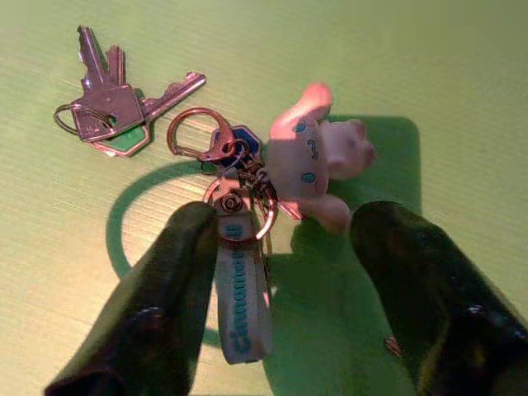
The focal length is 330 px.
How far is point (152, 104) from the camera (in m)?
0.130
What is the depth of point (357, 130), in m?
0.119
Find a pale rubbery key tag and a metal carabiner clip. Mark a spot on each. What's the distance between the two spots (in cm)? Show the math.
Pale rubbery key tag: at (244, 315), depth ~ 10.4 cm
Metal carabiner clip: at (224, 148), depth ~ 12.6 cm
Offset in the image plane ~ 5.6 cm
Depth offset = 12.6 - 10.4 = 2.2 cm
Straight-line distance = sqrt(offset in the image plane**2 + depth offset**2) = sqrt(5.6**2 + 2.2**2) = 6.0 cm
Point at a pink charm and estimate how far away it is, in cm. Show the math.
Position in the image: (310, 153)
Edges: (271, 137), (362, 170)
Span in the image = sqrt((362 - 271)**2 + (170 - 137)**2) = 97 px
True span ~ 3.5 cm
Depth = focal length * true span / span in the image = 330 * 3.5 / 97 = 11.9 cm
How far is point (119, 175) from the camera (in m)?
0.131
